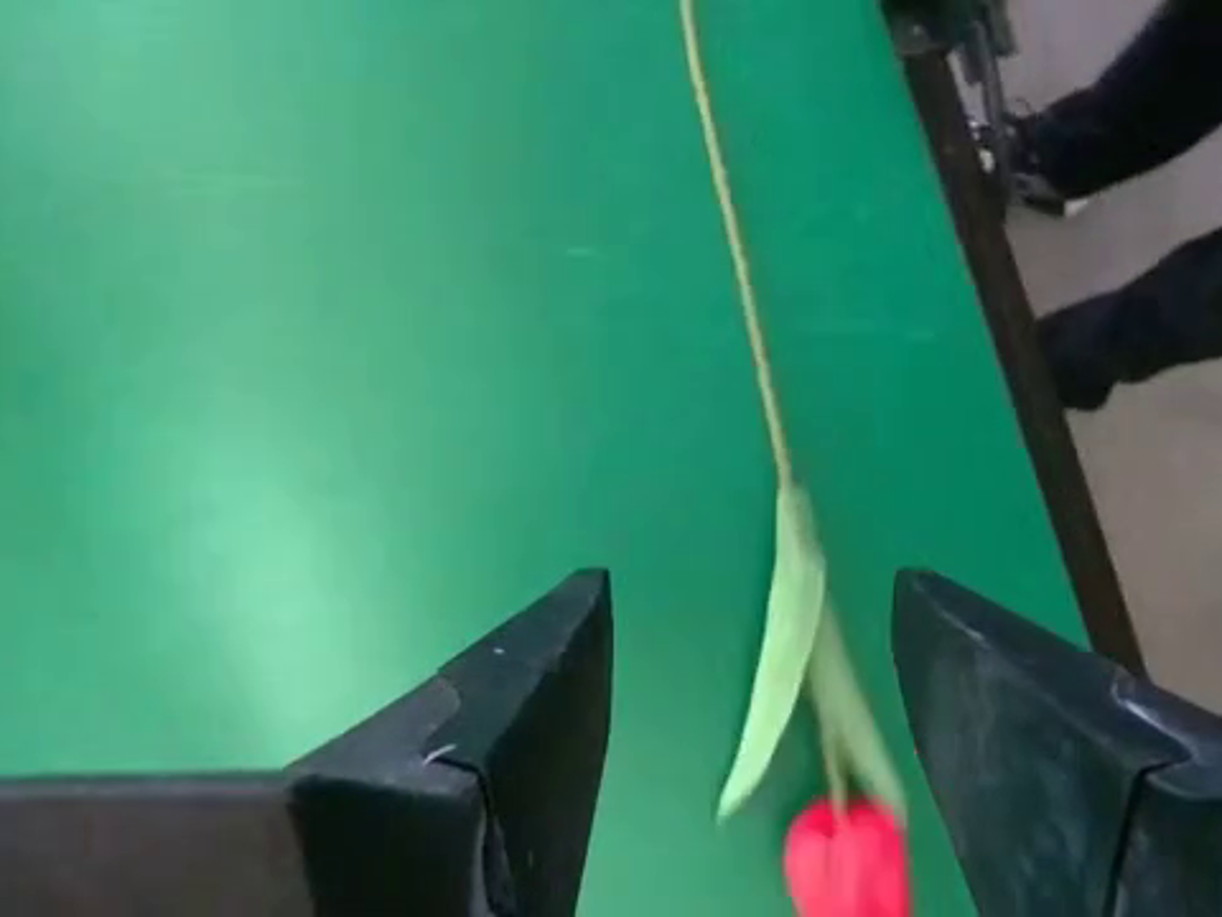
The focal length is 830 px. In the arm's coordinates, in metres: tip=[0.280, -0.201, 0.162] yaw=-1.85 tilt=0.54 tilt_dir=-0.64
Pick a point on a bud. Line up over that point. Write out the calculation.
Bud: pixel (843, 862)
Going straight down, the gripper lands at: (609, 599)
Error right in the picture ≈ 0.072 m
Error up in the picture ≈ -0.081 m
Picture right, in the arm's axes = (cos(yaw), sin(yaw)) = (cos(-1.85), sin(-1.85)) = (-0.276, -0.961)
Picture up, in the arm's axes = (-sin(yaw), cos(yaw)) = (0.961, -0.276)
Move = error right × picture right + error up × picture up = 0.072 × (-0.276, -0.961) + (-0.081) × (0.961, -0.276) = (-0.098, -0.047) m
Goal = tip + move = (0.280, -0.201) + (-0.098, -0.047) = (0.182, -0.248) m
Distance to move = √((-0.098)² + (-0.047)²) = 0.109 m
Lined up before moving (within 0.02 m)? 0.109 ≥ 0.02, so no
